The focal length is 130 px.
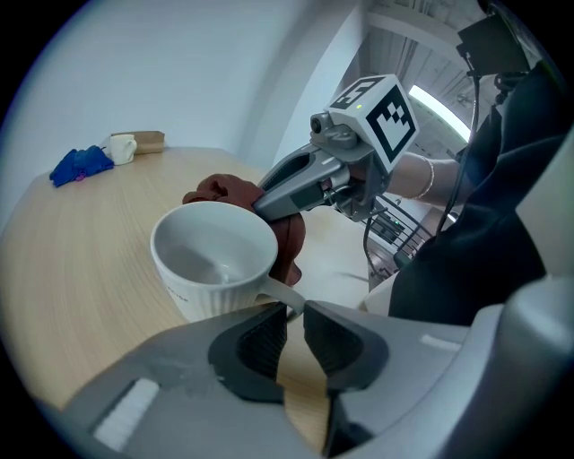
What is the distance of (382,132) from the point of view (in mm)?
82

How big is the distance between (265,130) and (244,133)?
0.530ft

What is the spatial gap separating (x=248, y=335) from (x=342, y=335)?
5.1 centimetres

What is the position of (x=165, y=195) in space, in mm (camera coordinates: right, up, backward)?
(-277, 80, -237)

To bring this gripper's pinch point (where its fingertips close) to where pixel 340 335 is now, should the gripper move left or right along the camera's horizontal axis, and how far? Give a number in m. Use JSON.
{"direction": "right", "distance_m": 0.021}

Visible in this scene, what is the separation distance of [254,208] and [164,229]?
88 millimetres

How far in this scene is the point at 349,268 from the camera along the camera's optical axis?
0.322 m

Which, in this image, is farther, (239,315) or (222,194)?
(222,194)

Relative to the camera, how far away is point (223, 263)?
0.437 feet

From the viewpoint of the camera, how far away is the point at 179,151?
50.1cm

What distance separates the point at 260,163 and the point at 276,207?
3.562ft

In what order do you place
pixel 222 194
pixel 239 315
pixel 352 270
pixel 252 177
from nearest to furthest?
1. pixel 239 315
2. pixel 222 194
3. pixel 352 270
4. pixel 252 177

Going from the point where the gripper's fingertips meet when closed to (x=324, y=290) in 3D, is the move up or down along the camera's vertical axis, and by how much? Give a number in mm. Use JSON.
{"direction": "down", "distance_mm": 57}

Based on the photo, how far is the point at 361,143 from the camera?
0.098 metres

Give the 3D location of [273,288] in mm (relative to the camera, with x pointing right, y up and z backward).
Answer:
(-11, -45, -101)

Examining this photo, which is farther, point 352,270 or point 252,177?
point 252,177

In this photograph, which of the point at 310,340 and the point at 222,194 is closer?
the point at 310,340

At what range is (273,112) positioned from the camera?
82.4cm

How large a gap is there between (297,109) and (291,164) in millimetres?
1085

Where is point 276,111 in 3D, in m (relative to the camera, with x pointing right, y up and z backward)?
(-0.089, 0.898, -0.818)

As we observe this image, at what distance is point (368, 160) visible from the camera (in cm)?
9.8

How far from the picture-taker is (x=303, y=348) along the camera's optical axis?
138 mm

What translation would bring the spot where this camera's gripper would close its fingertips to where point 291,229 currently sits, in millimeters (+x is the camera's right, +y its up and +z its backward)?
(-4, 56, -47)

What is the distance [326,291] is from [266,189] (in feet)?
0.681

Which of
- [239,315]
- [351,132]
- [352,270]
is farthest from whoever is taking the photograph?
[352,270]

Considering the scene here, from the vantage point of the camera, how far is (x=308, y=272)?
0.259 m

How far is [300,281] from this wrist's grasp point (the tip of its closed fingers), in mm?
129
